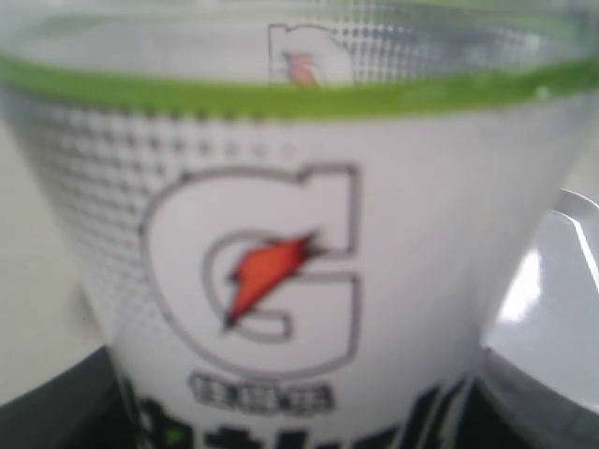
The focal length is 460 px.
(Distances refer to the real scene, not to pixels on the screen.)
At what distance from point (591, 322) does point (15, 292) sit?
267 millimetres

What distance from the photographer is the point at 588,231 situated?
0.924ft

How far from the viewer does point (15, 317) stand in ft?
0.651

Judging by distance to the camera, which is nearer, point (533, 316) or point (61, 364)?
point (61, 364)

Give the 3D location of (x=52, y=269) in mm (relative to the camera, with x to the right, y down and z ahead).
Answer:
(-119, 32, 226)

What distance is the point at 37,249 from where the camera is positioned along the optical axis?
0.784ft

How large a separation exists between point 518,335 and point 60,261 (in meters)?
0.221

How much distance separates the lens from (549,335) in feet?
0.687

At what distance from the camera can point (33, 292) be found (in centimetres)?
21.2

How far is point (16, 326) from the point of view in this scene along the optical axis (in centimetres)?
19.5

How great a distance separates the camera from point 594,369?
0.194 meters

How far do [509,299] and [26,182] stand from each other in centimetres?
29.1

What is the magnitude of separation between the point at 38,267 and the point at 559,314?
25.1 centimetres

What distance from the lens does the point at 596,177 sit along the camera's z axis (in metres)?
0.364

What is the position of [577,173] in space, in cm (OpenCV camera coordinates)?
(22.1, -2.4, 36.7)

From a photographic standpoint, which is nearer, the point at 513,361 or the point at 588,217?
the point at 513,361
